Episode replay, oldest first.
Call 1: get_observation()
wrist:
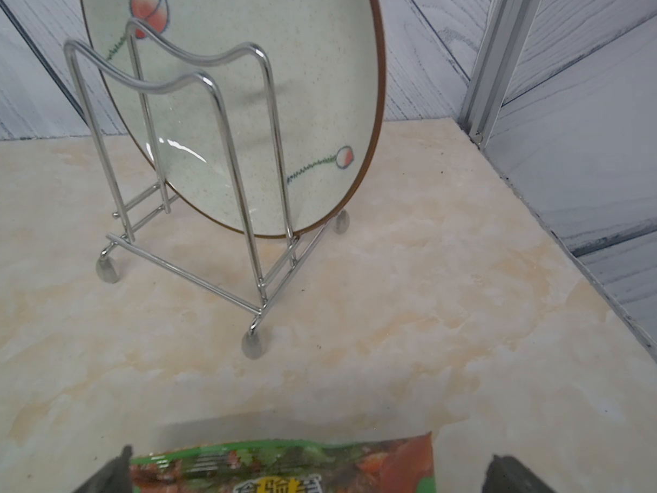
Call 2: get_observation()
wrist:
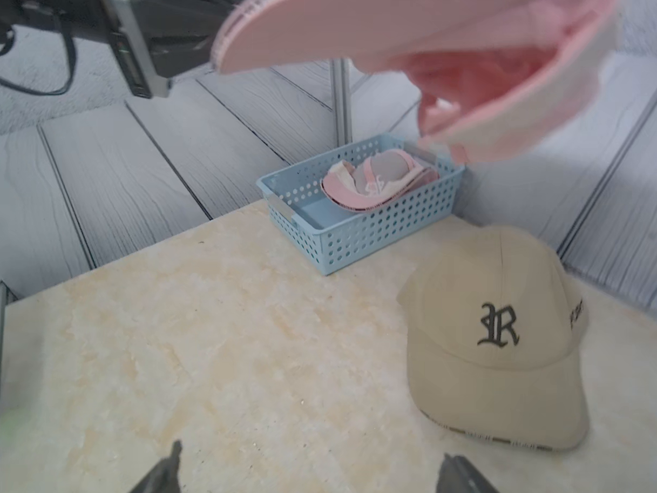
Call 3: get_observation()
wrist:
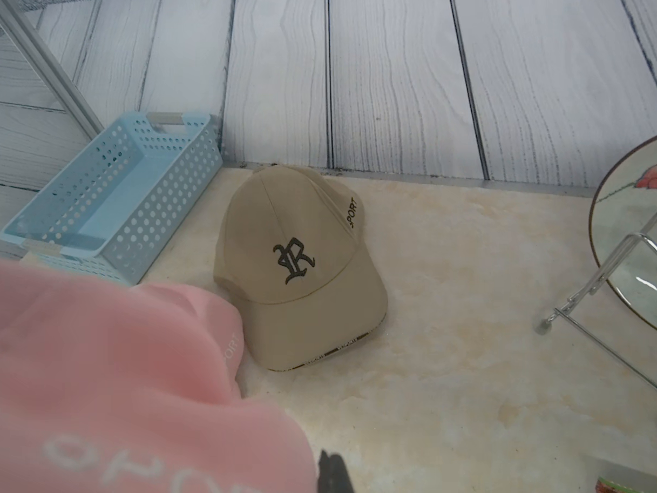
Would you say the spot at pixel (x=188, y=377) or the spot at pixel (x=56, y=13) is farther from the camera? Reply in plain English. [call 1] The spot at pixel (x=56, y=13) is further away.
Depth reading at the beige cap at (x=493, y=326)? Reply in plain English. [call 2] Somewhere near 36.5 centimetres.
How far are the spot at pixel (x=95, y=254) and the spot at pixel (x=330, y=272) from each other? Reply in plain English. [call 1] I get 16.4 centimetres.
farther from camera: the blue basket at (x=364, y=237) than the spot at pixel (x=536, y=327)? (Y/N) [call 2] Y
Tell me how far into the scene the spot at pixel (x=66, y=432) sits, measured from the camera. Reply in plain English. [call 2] I'd estimate 38.0 centimetres.
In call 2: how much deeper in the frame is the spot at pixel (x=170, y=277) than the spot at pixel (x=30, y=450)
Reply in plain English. Roughly 19.0 centimetres.
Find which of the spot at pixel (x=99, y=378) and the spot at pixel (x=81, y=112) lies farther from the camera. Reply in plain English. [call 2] The spot at pixel (x=81, y=112) sits farther back.
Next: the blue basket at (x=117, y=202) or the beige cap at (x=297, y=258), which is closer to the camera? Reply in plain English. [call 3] Closer: the beige cap
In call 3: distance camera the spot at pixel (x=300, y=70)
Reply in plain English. The depth is 50.0 centimetres.
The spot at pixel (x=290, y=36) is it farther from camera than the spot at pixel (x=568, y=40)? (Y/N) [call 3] Y
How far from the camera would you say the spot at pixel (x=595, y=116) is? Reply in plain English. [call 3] Estimated at 40.2 centimetres.
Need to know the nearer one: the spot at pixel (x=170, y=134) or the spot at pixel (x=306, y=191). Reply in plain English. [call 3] The spot at pixel (x=306, y=191) is nearer the lens.
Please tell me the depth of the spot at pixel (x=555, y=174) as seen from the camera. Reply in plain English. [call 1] Estimated at 35.7 centimetres.
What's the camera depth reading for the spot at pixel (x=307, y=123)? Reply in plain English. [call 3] 54.1 centimetres or so.
